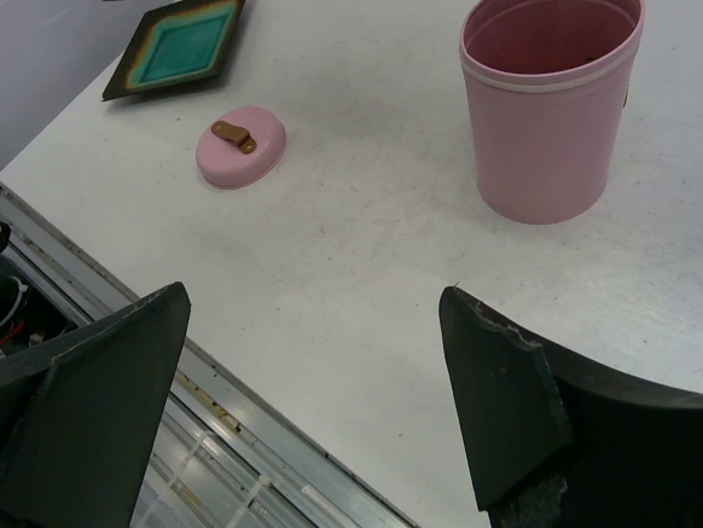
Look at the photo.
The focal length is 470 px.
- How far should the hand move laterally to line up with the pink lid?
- 10.5 cm left
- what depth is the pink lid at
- 52.4 cm
